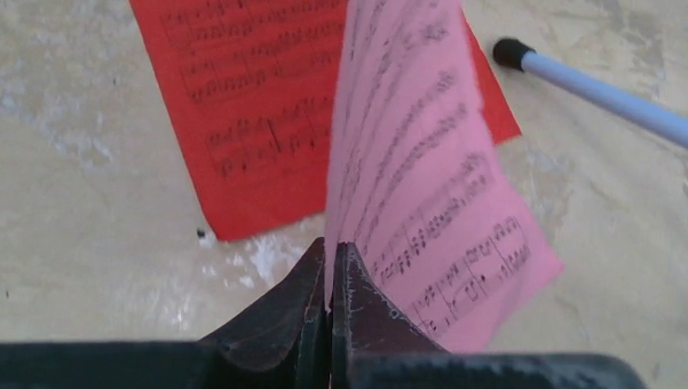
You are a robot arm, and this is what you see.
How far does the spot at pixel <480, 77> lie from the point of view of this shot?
~33 cm
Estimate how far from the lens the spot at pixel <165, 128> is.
~29 cm
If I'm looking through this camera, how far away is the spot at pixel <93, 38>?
~30 cm
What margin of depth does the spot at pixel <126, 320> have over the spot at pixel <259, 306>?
~17 cm
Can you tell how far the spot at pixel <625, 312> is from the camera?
~31 cm
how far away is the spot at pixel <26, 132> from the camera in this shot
~28 cm
